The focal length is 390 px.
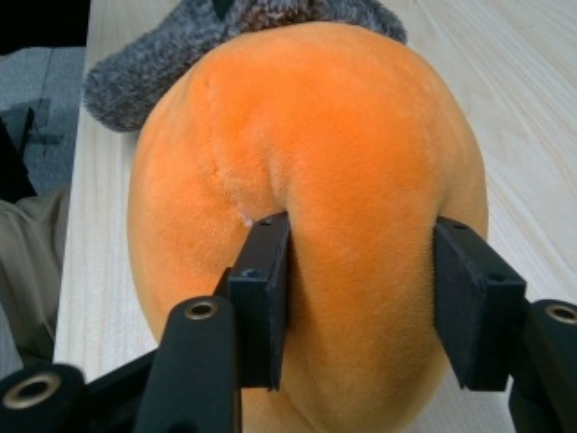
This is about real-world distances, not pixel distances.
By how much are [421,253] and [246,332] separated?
40 mm

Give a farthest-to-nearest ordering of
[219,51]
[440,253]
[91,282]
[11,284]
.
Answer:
1. [11,284]
2. [91,282]
3. [219,51]
4. [440,253]

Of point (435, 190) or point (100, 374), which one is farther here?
point (100, 374)

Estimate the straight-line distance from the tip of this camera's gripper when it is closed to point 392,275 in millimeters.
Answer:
32

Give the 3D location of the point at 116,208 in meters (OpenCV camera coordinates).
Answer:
(-0.091, -0.004, 0.215)

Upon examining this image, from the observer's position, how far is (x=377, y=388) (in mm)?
81

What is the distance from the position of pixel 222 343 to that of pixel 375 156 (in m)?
0.05

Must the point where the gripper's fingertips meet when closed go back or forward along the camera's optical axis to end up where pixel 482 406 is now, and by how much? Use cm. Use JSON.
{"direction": "forward", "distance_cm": 3.2}

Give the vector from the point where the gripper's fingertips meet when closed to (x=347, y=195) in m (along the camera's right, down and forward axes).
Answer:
(-0.006, -0.011, -0.031)

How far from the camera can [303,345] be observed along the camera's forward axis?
8.2cm

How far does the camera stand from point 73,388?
0.05m

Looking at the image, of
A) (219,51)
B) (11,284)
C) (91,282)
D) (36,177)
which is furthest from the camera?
(36,177)

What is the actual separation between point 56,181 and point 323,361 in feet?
4.20

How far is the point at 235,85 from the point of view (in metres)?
0.09

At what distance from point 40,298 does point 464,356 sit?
0.31 meters

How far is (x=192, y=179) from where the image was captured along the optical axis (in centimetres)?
9.1

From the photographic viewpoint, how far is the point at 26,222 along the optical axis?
31.1 cm

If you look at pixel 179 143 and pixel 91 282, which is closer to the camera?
pixel 179 143

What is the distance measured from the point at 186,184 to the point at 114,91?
128 mm

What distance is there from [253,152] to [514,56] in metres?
0.27

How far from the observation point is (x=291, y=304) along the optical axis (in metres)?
0.08

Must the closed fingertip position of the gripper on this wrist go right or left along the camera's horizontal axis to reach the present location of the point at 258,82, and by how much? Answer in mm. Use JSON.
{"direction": "left", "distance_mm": 24}

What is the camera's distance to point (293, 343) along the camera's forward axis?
0.08m

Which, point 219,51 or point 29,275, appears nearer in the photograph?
point 219,51

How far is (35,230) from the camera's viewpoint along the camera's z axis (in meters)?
0.31

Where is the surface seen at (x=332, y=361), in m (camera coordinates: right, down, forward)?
(0.009, 0.030, 0.080)

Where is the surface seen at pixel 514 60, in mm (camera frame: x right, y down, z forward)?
(160, -111, 264)
